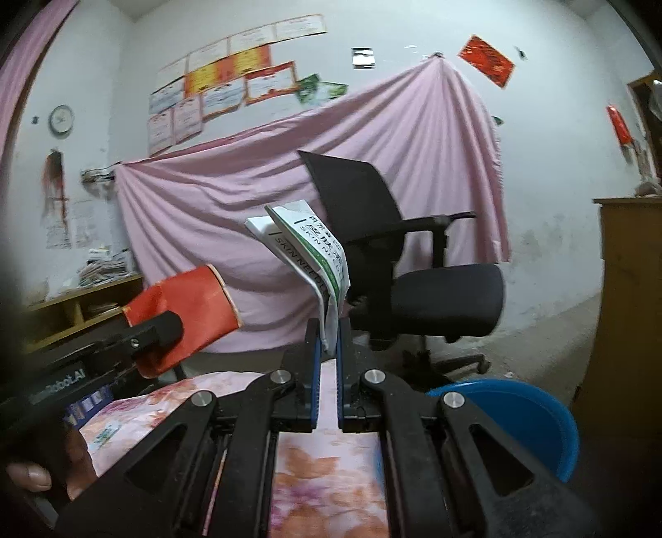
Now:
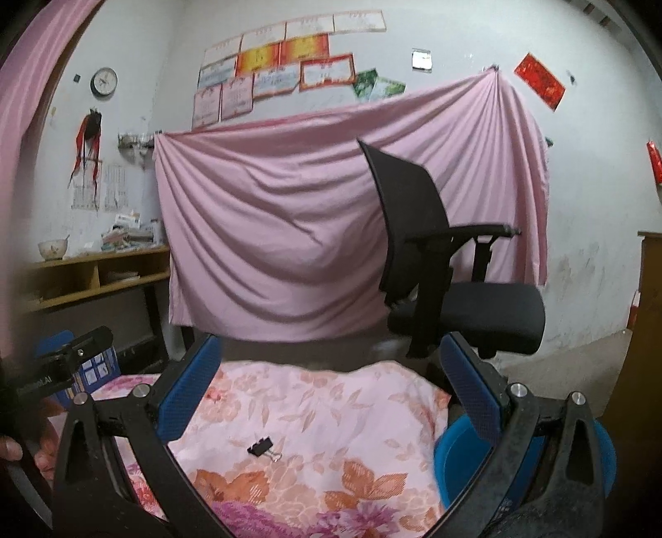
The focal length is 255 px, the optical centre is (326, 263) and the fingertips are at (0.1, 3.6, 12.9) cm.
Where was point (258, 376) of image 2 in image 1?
[223, 384]
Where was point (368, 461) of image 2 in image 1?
[306, 447]
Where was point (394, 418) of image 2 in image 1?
[331, 409]
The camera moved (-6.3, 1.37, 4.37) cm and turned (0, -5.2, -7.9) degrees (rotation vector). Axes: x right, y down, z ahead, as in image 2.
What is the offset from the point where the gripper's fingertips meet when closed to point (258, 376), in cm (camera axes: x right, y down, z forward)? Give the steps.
Match in image 1: (223, 384)
Lens distortion: too large to triangulate
Estimated depth ~ 32.8 cm
Right of the camera ~ -9.6 cm
Down from the camera ~ 16.0 cm
Offset = (right, down, depth) - fingertips = (-9.6, 16.0, 32.8) - (0.1, 3.6, 12.9) = (-9.7, 12.4, 19.9) cm
Is that point where the fingertips would close? no
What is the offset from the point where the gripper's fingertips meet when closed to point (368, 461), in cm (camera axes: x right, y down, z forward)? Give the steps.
Match in image 1: (306, 447)
Lens distortion: too large to triangulate
Estimated depth ~ 17.1 cm
Right of the camera ~ 3.7 cm
Down from the camera ~ 17.4 cm
Offset = (right, down, depth) - fingertips = (3.7, 17.4, 17.1) - (0.1, 3.6, 12.9) = (3.6, 13.8, 4.2) cm
Is that point where the fingertips would close? no
